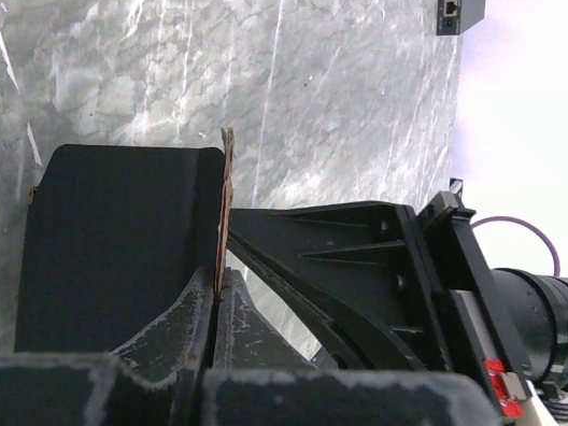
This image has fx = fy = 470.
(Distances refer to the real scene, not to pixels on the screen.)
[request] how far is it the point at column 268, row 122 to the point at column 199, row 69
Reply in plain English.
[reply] A string stretched from the point at column 268, row 122 to the point at column 199, row 69 would measure 72mm.
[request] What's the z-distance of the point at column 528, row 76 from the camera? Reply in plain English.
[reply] In camera coordinates, the point at column 528, row 76 has a depth of 662mm.
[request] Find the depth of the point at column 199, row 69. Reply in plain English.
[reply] In camera coordinates, the point at column 199, row 69 has a depth of 244mm.
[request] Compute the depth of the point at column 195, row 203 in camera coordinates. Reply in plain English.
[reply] The z-distance from the camera to the point at column 195, row 203 is 153mm.
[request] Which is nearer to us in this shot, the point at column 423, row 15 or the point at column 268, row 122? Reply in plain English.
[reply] When the point at column 423, row 15 and the point at column 268, row 122 are compared by distance to the camera, the closer is the point at column 268, row 122.
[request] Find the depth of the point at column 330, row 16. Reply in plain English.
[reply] The image puts the point at column 330, row 16 at a depth of 344mm.
